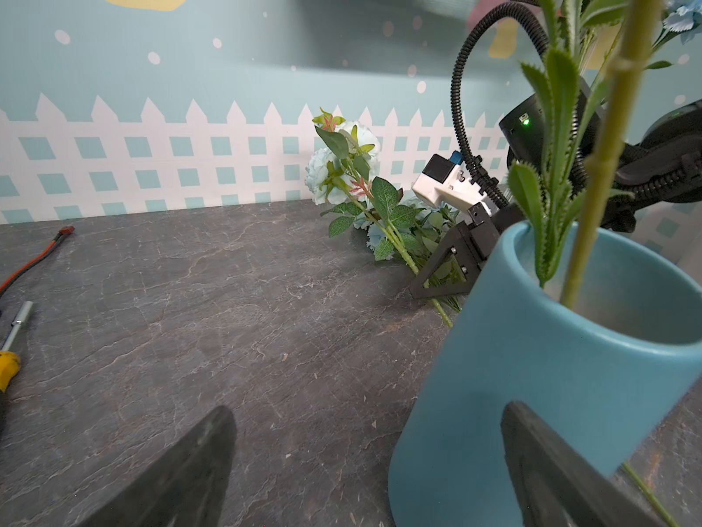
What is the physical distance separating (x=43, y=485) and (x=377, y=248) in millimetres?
374

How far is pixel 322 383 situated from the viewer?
0.980ft

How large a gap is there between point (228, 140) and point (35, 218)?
319 mm

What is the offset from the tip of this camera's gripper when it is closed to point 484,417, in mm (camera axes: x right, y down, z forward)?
(49, 11, 23)

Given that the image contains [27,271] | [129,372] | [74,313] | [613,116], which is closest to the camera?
[613,116]

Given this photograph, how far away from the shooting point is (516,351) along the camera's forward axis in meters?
0.101

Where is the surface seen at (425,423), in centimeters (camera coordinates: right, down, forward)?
(4.2, 8.2, 16.1)

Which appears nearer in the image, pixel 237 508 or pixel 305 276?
pixel 237 508

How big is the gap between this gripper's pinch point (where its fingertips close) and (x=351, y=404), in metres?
0.203

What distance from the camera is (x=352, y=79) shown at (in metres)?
0.540

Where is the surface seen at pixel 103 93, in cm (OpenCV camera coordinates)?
(-35.4, -22.9, 43.8)

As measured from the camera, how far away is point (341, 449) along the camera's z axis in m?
0.254

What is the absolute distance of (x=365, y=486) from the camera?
0.773ft

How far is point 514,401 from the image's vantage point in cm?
9.1

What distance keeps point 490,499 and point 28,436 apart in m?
0.338

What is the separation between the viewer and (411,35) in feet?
1.748

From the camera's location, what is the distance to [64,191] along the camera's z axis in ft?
1.603

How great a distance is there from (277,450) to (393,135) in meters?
0.574

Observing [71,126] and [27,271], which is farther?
[71,126]

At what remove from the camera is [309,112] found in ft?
1.792

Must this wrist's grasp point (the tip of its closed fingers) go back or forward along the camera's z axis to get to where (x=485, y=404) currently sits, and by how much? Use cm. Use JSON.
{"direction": "forward", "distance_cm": 2.1}

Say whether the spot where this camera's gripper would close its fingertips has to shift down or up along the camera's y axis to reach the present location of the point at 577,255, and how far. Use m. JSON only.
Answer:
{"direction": "up", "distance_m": 0.050}

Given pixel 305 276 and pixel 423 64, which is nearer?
pixel 305 276

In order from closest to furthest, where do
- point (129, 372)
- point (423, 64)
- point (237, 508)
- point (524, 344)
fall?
point (524, 344), point (237, 508), point (129, 372), point (423, 64)

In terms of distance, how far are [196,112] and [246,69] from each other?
0.104 m

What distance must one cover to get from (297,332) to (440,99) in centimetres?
55.6

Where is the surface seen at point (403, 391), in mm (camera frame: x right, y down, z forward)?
(54, 121, 297)
